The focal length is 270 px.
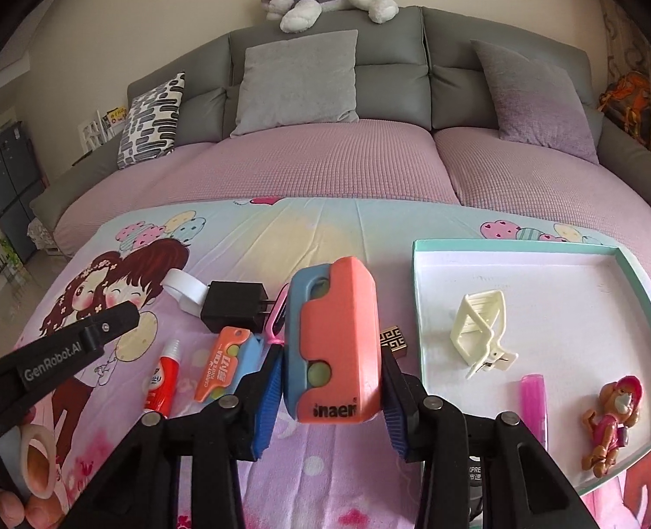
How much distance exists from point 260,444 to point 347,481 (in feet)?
0.341

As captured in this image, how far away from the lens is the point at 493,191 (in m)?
0.381

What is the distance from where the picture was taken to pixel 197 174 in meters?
0.565

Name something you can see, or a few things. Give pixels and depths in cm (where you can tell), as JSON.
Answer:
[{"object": "cream hair clip", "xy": [481, 327], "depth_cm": 14.0}, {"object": "cartoon bedsheet", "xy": [323, 236], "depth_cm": 30.2}, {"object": "red tube", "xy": [163, 377], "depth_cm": 17.7}, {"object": "gold patterned box", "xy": [394, 342]}, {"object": "teal-rimmed tray", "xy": [518, 247], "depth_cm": 21.5}, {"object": "orange-and-blue toy", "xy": [336, 323], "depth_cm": 10.3}]

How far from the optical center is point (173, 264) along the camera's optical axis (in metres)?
0.302

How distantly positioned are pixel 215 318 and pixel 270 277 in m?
0.075

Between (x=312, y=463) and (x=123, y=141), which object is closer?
(x=312, y=463)

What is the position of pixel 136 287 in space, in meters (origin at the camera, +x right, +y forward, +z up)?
(-0.242, 0.281, -0.025)

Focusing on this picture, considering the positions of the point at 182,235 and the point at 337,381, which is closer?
the point at 337,381

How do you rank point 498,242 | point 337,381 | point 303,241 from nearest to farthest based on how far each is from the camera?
point 337,381 < point 498,242 < point 303,241

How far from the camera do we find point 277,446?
0.488ft

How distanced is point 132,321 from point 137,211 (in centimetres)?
47.1

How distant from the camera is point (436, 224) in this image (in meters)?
0.295

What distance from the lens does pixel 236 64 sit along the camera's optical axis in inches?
34.34

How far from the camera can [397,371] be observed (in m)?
0.092

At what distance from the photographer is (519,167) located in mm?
411

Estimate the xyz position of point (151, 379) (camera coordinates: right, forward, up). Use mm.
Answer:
(-161, 192, -103)

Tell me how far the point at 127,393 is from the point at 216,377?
0.112 metres
